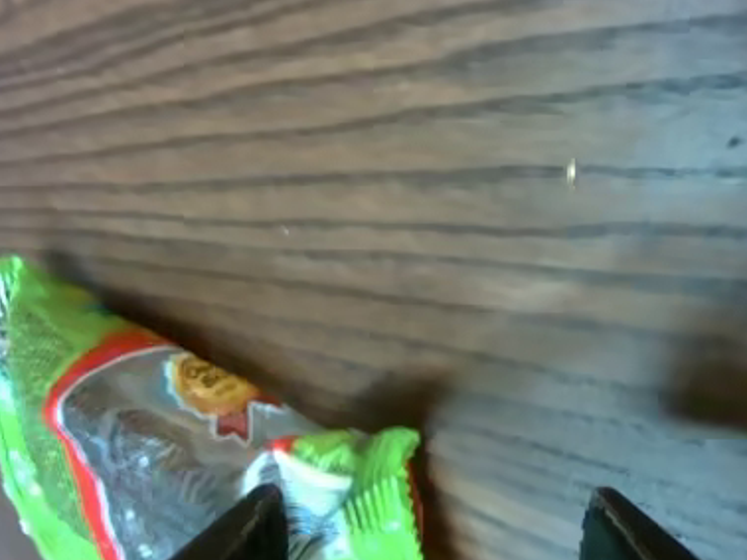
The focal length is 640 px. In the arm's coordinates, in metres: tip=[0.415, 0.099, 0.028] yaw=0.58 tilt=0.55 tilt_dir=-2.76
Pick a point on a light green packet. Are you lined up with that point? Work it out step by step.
Light green packet: pixel (135, 436)
Spot straight below the gripper: (525, 418)
Gap right in the image ≈ -0.084 m
Gap up in the image ≈ -0.018 m
Image right, in the arm's axes = (cos(yaw), sin(yaw)) = (cos(0.58), sin(0.58)) = (0.836, 0.548)
Image up, in the arm's axes = (-sin(yaw), cos(yaw)) = (-0.548, 0.836)
Move = gap right · image right + gap up · image up = -0.084 · (0.836, 0.548) + (-0.018) · (-0.548, 0.836) = (-0.060, -0.061) m
Target = tip + move = (0.415, 0.099) + (-0.060, -0.061) = (0.355, 0.038) m
Distance to move = √((-0.060)² + (-0.061)²) = 0.086 m
Lined up (within 0.02 m)? 0.086 ≥ 0.02, so no
